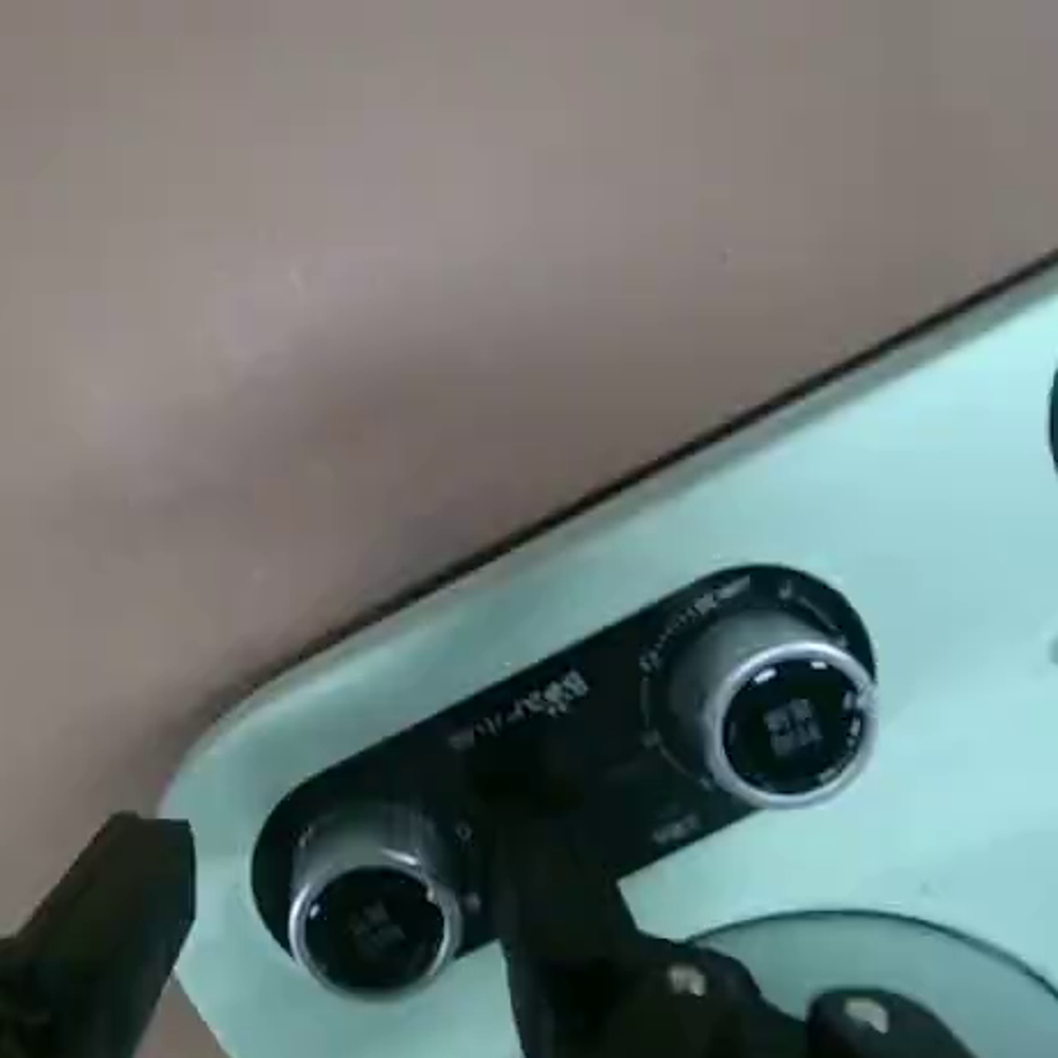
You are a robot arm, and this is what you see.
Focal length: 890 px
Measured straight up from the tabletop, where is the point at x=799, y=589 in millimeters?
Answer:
Approx. 57 millimetres
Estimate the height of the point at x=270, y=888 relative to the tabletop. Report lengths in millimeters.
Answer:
Approx. 55 millimetres
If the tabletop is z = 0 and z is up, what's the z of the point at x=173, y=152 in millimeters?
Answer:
Approx. 0 millimetres
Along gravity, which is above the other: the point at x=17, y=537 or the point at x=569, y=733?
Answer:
The point at x=569, y=733
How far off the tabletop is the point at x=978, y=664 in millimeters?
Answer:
Approx. 56 millimetres
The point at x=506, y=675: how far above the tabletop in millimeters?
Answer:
Approx. 55 millimetres
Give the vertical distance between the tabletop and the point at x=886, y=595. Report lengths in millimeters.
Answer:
Approx. 56 millimetres
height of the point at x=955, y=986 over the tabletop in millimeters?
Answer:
Approx. 72 millimetres
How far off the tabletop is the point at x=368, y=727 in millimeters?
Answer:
Approx. 55 millimetres
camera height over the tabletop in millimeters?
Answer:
Approx. 223 millimetres
